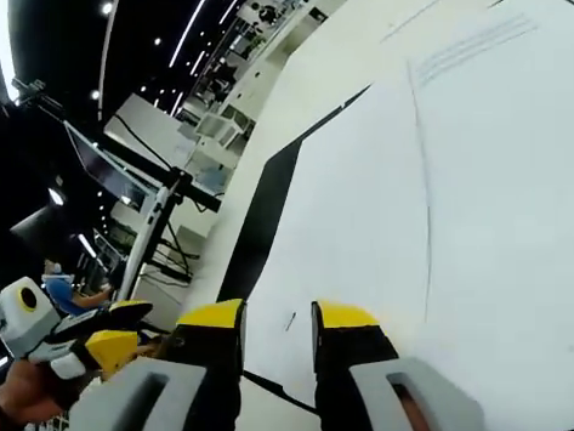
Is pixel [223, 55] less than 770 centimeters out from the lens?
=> Yes
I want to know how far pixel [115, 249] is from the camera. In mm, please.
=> 1127 millimeters
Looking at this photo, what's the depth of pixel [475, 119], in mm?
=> 122 millimeters
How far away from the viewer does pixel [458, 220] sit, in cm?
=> 11.4 centimeters
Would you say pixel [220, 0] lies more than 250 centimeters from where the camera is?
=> Yes
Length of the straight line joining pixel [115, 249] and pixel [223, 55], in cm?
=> 501.3 centimeters
